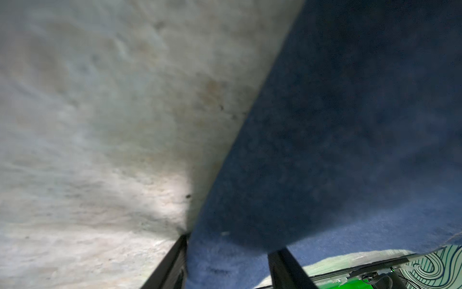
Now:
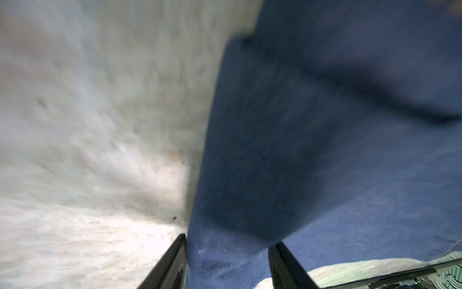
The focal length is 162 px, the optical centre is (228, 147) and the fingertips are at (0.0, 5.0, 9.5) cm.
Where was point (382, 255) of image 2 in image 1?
[386, 246]
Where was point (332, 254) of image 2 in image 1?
[346, 244]
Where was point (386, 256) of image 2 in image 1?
[387, 247]
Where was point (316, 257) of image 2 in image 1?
[330, 247]
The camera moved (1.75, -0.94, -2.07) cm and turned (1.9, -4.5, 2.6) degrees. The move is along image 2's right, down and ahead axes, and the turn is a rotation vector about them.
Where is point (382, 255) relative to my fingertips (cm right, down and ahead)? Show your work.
Same point in image 1: (386, 246)
Lens distortion: small
With the camera's turn undone = (386, 246) rotated by (-1.9, 4.5, -2.6) degrees = (422, 254)
Parallax in x = 422 - 382 = 40 px
Pixels from centre = 422 - 228 = 194 px
Depth = (focal length · move right - pixels from centre · move ahead) / parallax = (162 · 1.75 - 194 · (-2.07)) / 40 = (283.5 - (-401.58)) / 40 = 685.08 / 40 = 17.1 cm
Right of the camera ≈ 16.4 cm
Down from the camera ≈ 10.7 cm
From the fingertips = (right, down, depth) - fingertips = (16.4, 10.7, 17.1) - (0.0, 5.0, 9.5) = (16.4, 5.7, 7.6) cm
Between the fingers? no
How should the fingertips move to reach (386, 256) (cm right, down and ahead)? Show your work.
Same point in image 1: (387, 247)
Lens distortion: small
With the camera's turn undone = (387, 247) rotated by (-1.9, 4.5, -2.6) degrees = (423, 256)
Parallax in x = 423 - 386 = 37 px
Pixels from centre = 423 - 228 = 195 px
Depth = (focal length · move right - pixels from centre · move ahead) / parallax = (162 · 1.75 - 195 · (-2.07)) / 37 = (283.5 - (-403.65)) / 37 = 687.15 / 37 = 18.6 cm
Right of the camera ≈ 18.2 cm
Down from the camera ≈ 11.8 cm
From the fingertips = (right, down, depth) - fingertips = (18.2, 11.8, 18.6) - (0.0, 5.0, 9.5) = (18.2, 6.8, 9.1) cm
Between the fingers? no
